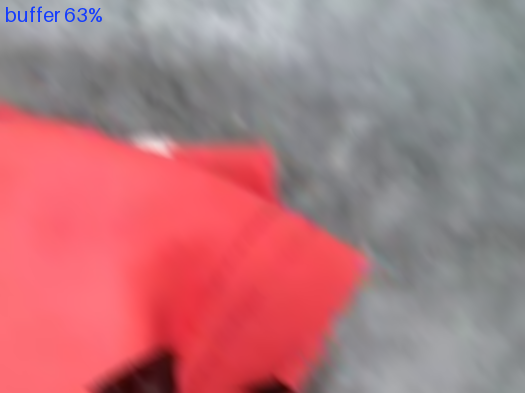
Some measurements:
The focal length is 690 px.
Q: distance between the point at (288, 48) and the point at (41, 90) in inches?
1.9 in
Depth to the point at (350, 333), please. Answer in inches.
5.8 in
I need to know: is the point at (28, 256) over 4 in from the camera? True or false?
True
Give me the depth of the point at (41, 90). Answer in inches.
5.5 in
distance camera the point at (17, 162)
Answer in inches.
5.0 in
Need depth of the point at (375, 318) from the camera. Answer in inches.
5.8 in
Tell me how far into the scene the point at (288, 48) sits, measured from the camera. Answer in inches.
5.6 in
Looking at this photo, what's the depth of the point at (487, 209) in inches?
5.8 in
